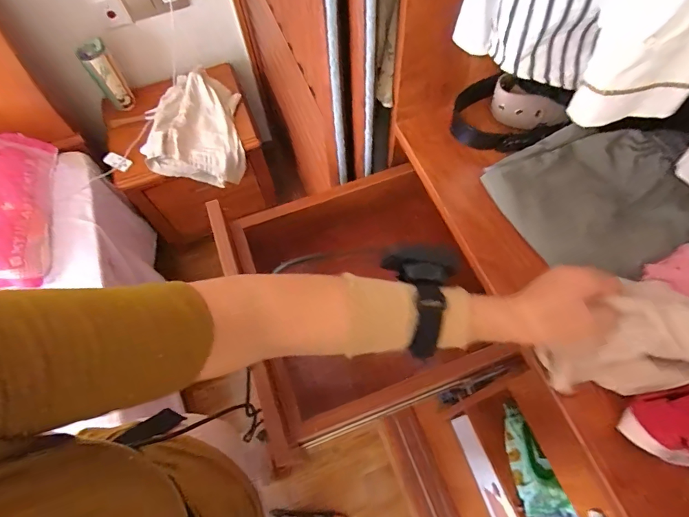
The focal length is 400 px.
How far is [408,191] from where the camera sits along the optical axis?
1.940 feet

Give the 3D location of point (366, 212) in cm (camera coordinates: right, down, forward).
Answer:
(3.3, -6.9, 61.2)

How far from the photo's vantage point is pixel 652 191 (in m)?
0.457

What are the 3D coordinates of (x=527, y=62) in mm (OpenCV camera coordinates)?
(139, -149, 308)

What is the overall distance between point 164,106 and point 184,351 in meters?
1.038

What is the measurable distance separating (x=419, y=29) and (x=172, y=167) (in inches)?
31.93

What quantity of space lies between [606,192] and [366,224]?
31.2 cm

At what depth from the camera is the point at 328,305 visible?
31.6cm

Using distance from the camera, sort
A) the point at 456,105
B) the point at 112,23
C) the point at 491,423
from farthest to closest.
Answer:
1. the point at 112,23
2. the point at 491,423
3. the point at 456,105

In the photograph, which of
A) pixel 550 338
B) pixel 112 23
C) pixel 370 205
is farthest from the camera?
pixel 112 23

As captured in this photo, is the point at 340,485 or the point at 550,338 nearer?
the point at 550,338

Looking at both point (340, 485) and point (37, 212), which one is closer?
point (37, 212)

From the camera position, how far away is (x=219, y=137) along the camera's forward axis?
1050mm

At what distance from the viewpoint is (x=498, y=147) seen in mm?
513

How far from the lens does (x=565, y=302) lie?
34.4cm

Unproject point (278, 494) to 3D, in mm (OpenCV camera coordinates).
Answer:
(-183, 660, 1130)

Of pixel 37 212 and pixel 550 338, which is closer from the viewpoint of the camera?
pixel 550 338

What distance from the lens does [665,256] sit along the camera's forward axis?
0.427 meters

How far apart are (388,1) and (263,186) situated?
91.1cm

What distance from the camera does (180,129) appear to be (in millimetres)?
1041

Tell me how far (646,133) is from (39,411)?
2.070ft

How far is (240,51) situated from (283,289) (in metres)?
1.354

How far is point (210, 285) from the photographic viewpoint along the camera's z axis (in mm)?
298
